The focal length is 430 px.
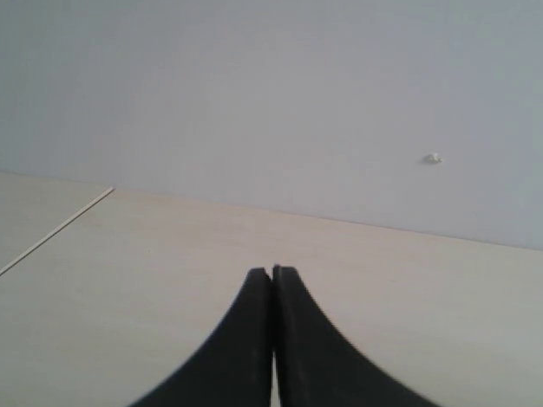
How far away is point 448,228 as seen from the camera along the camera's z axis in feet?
2.263

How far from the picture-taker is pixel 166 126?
673 mm

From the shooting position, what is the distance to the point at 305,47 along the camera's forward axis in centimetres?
58.1

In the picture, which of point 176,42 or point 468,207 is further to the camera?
point 468,207

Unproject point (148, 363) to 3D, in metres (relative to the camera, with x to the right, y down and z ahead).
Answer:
(-0.114, 0.149, 0.406)

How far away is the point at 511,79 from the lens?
565mm

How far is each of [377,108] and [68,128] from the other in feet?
1.627

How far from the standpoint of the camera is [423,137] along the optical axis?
0.621m

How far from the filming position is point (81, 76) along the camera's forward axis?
651 mm

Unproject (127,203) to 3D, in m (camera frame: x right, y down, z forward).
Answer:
(-0.238, 0.000, 0.708)

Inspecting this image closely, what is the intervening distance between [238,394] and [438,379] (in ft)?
1.363

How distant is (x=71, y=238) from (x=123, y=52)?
10.98 inches

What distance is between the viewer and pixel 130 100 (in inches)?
25.94

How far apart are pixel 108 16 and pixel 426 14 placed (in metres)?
0.433

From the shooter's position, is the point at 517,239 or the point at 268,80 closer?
the point at 268,80

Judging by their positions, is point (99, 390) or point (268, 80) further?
point (268, 80)

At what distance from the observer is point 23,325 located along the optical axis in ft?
1.435

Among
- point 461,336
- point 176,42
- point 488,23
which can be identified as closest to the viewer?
point 461,336

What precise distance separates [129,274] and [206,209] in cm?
20.9

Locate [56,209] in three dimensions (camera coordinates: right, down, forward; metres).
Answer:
(-0.335, 0.008, 0.670)

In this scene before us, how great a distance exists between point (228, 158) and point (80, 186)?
11.03 inches

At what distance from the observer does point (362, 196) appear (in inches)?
26.95

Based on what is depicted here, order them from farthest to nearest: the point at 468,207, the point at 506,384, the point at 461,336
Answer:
the point at 468,207
the point at 461,336
the point at 506,384
